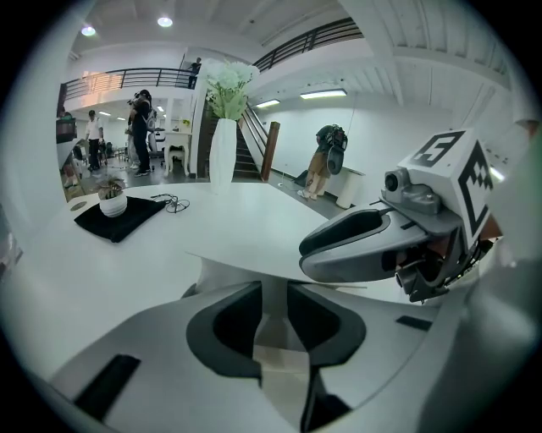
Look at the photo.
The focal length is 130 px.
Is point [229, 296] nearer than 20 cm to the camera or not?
yes
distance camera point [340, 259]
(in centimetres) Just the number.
8.3
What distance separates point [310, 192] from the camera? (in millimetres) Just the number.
2293
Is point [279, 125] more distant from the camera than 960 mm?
yes
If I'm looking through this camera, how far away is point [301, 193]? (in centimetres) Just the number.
239.8
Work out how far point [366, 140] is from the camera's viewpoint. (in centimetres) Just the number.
196.1
